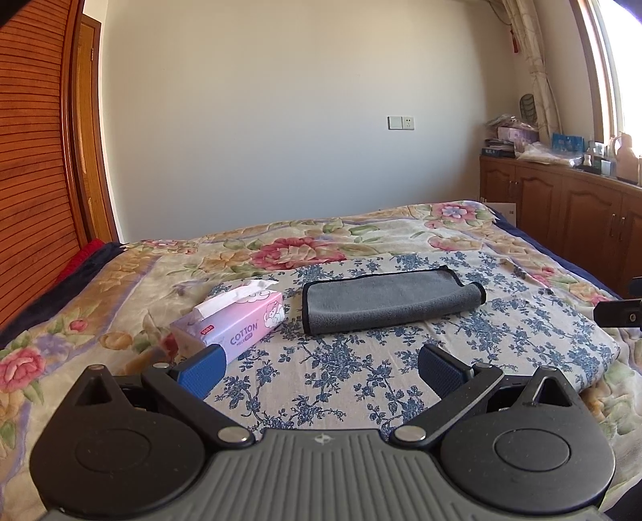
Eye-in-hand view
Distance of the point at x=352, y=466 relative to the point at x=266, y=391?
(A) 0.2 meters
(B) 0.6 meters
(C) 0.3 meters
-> (C) 0.3 meters
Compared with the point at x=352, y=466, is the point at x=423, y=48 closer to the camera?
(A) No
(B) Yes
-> (A) No
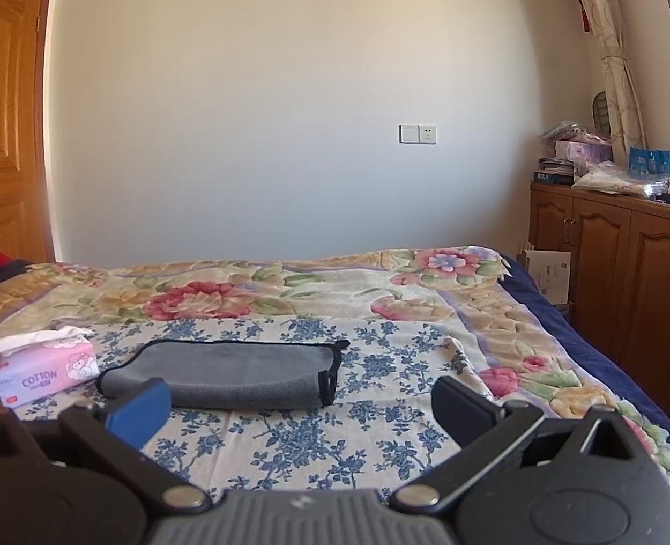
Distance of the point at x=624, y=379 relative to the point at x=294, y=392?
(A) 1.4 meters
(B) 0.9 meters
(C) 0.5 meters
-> (C) 0.5 meters
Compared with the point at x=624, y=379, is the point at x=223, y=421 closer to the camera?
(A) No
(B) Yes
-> (B) Yes
